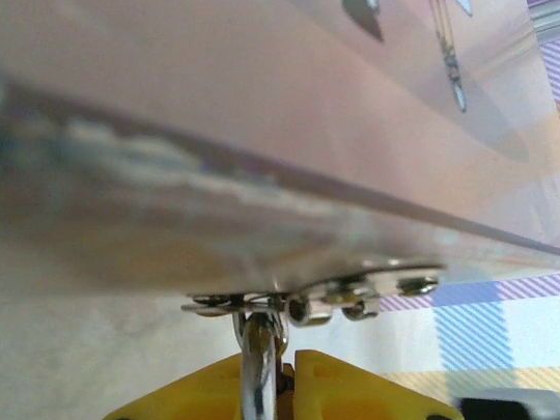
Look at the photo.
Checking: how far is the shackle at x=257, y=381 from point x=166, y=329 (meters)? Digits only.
0.116
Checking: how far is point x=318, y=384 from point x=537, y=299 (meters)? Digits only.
0.583
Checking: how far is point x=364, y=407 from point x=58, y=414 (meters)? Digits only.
0.100
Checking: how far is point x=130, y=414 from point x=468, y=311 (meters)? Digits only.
0.594
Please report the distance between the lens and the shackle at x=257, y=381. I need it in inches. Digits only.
2.6
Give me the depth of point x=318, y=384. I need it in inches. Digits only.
2.8
